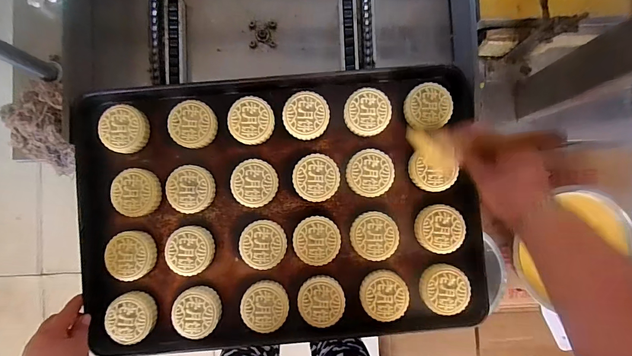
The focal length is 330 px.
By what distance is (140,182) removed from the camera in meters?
0.500

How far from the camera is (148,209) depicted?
505mm

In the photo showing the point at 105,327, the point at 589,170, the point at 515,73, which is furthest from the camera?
the point at 589,170

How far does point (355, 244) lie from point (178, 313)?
0.919 ft

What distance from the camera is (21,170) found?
5.055 feet

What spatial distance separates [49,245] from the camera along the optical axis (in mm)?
1216

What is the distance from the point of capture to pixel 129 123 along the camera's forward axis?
505mm

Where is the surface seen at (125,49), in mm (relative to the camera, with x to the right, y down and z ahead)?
(-348, -235, 610)

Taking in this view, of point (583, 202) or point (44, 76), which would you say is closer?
point (44, 76)

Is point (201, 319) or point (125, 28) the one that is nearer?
point (201, 319)

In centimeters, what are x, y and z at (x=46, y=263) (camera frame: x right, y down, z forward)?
(-98.7, 31.4, 122.2)

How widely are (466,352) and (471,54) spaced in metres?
0.576

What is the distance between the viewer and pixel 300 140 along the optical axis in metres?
0.529

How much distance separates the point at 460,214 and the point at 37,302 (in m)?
1.532

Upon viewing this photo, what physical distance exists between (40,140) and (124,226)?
0.191 meters

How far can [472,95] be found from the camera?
1.642 ft

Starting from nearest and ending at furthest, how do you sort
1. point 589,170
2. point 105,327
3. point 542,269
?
1. point 542,269
2. point 105,327
3. point 589,170

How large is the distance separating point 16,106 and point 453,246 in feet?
2.275

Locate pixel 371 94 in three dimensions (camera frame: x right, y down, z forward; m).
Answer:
(0.085, -0.127, 0.509)

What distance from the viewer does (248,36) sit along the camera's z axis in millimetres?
563

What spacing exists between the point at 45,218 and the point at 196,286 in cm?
102.8

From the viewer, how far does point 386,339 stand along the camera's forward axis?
0.679 m

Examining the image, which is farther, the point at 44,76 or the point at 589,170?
the point at 589,170
